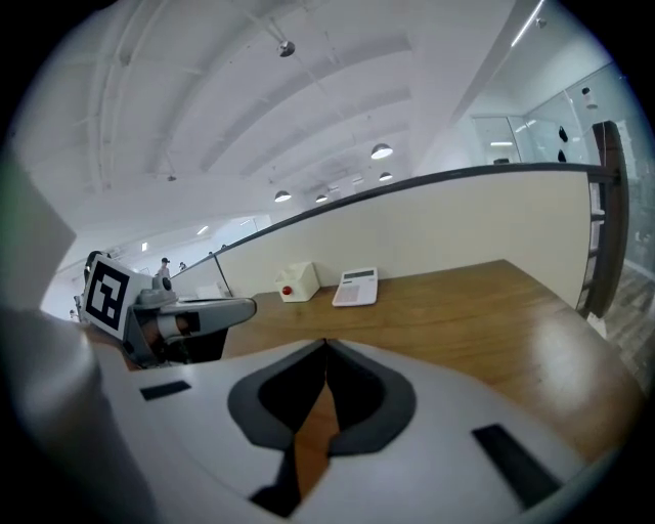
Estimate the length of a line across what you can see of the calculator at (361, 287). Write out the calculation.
Physical size ~ 11.6 cm
Edge pixels: (338, 287), (377, 287)
Size in the image = 377 - 338 = 39 px
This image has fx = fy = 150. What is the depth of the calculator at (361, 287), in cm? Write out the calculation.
Depth = focal length * physical size / size in the image = 150 * 11.6 / 39 = 44.6 cm
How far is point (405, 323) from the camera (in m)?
0.269
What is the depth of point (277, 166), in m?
4.004
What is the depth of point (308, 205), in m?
5.635
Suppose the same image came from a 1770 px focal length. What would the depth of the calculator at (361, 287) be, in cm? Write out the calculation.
Depth = focal length * physical size / size in the image = 1770 * 11.6 / 39 = 526.5 cm
